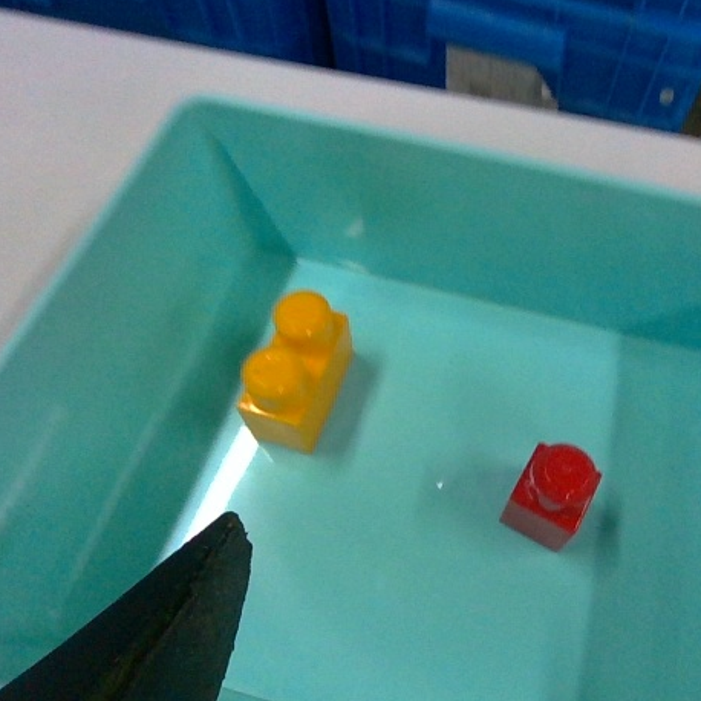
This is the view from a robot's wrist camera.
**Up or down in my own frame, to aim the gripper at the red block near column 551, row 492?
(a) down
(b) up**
a

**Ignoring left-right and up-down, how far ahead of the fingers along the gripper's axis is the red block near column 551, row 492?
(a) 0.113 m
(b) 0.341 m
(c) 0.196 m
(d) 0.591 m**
a

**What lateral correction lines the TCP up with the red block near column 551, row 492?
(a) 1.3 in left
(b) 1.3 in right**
b

